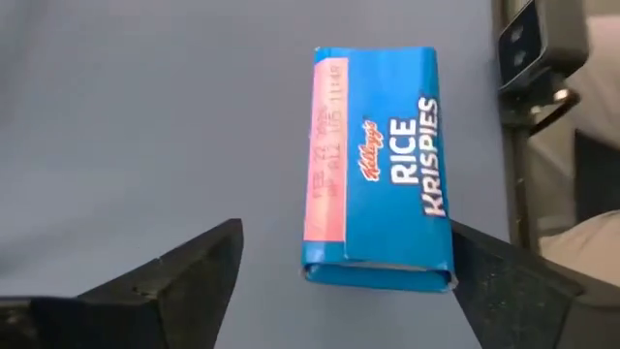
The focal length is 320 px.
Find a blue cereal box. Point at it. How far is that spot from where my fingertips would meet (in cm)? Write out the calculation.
Where the fingertips would meet: pixel (341, 232), depth ≈ 11.0 cm
Blue cereal box: pixel (378, 233), depth ≈ 7.3 cm
Ahead = object depth − fingertip depth = 7.3 − 11.0 = -3.7 cm
Right of the fingertips ≈ 0.5 cm
Down from the fingertips ≈ -0.6 cm
Total distance = √(ahead² + right² + down²) = √((-3.7)² + 0.5² + (-0.6)²) = 3.8 cm
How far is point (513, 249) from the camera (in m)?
0.081
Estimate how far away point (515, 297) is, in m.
0.071
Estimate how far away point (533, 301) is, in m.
0.066
